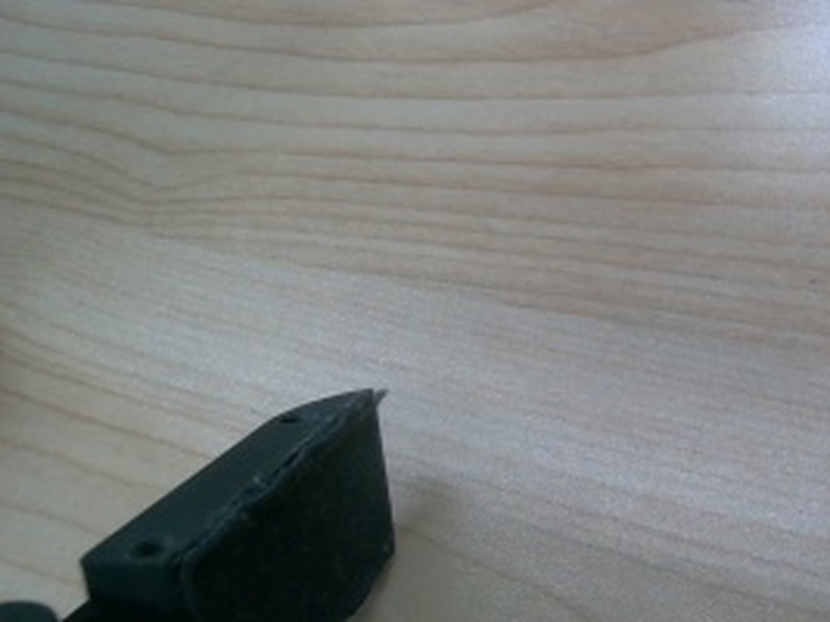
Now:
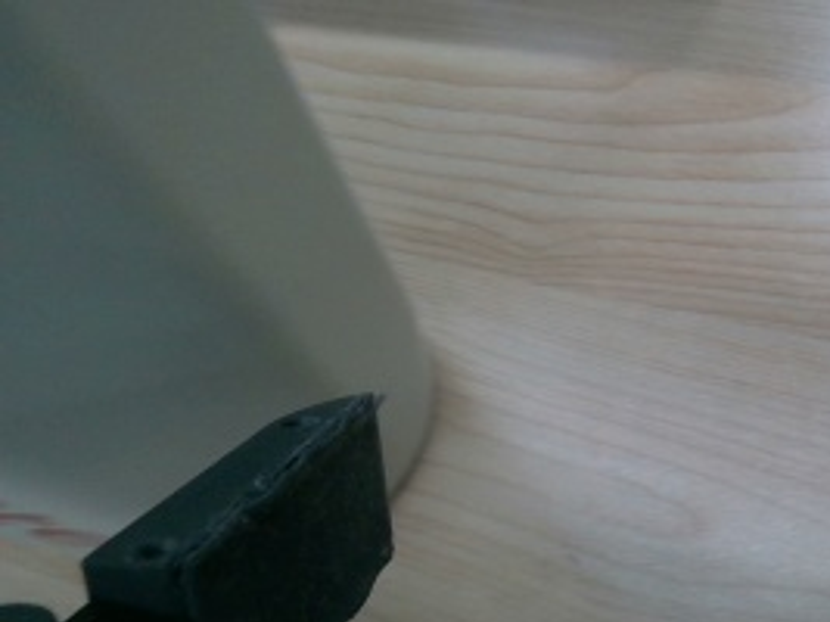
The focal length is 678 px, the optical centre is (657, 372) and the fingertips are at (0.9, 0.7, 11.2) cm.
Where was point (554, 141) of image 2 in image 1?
[220, 47]
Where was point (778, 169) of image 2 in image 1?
[499, 84]
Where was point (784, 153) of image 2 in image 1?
[511, 64]
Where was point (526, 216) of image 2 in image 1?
[161, 145]
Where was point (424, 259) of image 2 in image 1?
[6, 202]
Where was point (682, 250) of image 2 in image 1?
[356, 190]
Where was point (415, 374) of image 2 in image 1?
out of view
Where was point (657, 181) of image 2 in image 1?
[343, 100]
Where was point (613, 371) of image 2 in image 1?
[233, 354]
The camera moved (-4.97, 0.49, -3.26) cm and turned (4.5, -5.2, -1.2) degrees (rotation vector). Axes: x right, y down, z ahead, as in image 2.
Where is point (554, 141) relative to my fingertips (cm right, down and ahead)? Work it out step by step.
Same point in image 1: (220, 47)
Lens distortion: small
With the camera's turn undone = (220, 47) rotated by (-4.5, 5.2, 1.2) degrees = (321, 117)
Disparity in x = 321 - 554 = -233 px
Pixels from centre = 321 - 657 = -336 px
Depth = (focal length · move right - pixels from centre · move ahead) / disparity = (678 · (-4.97) - (-336) · (-3.26)) / (-233) = (-3369.66 - 1095.36) / (-233) = -4465.02 / (-233) = 19.2 cm
Right of the camera = (x - centre x) · depth / focal length = (554 - 657) · 19.2 / 678 = -2.9 cm
Down from the camera = (y - centre y) · depth / focal length = (141 - 372) · 19.2 / 678 = -6.5 cm
From the fingertips = (right, down, depth) - fingertips = (-2.9, -6.5, 19.2) - (0.9, 0.7, 11.2) = (-3.8, -7.2, 8.0) cm
If I closed now, would that point be between the fingertips? no
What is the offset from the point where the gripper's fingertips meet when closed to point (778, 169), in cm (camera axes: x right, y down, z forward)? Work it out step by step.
Same point in image 1: (499, 84)
Lens distortion: small
With the camera's turn undone = (499, 84) rotated by (-4.5, 5.2, 1.2) degrees = (572, 147)
Disparity in x = 572 - 778 = -206 px
Pixels from centre = 572 - 657 = -85 px
Depth = (focal length · move right - pixels from centre · move ahead) / disparity = (678 · (-4.97) - (-85) · (-3.26)) / (-206) = (-3369.66 - 277.1) / (-206) = -3646.76 / (-206) = 17.7 cm
Right of the camera = (x - centre x) · depth / focal length = (778 - 657) · 17.7 / 678 = 3.2 cm
Down from the camera = (y - centre y) · depth / focal length = (169 - 372) · 17.7 / 678 = -5.3 cm
From the fingertips = (right, down, depth) - fingertips = (3.2, -5.3, 17.7) - (0.9, 0.7, 11.2) = (2.3, -6.0, 6.5) cm
If I closed now, would that point be between the fingertips? no
